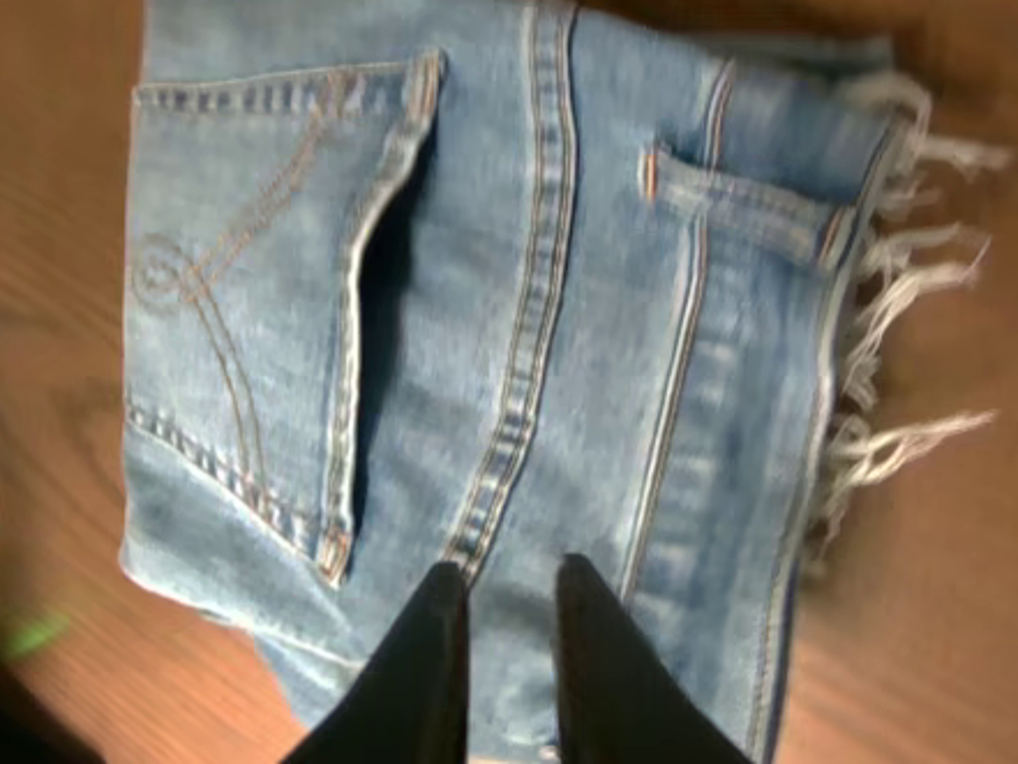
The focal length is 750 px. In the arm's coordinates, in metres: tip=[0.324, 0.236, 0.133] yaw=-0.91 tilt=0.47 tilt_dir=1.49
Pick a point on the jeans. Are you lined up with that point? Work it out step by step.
Jeans: at (504, 245)
Spot straight below the gripper: (645, 444)
Error right in the image ≈ -0.038 m
Error up in the image ≈ 0.049 m
Image right, in the arm's axes = (cos(yaw), sin(yaw)) = (cos(-0.91), sin(-0.91)) = (0.614, -0.790)
Image up, in the arm's axes = (-sin(yaw), cos(yaw)) = (0.790, 0.614)
Move = error right × image right + error up × image up = -0.038 × (0.614, -0.790) + 0.049 × (0.790, 0.614) = (0.015, 0.060) m
Target = tip + move = (0.324, 0.236) + (0.015, 0.060) = (0.339, 0.296) m
Distance to move = √(0.015² + 0.060²) = 0.062 m
Lined up (within 0.02 m)? 0.062 ≥ 0.02, so no
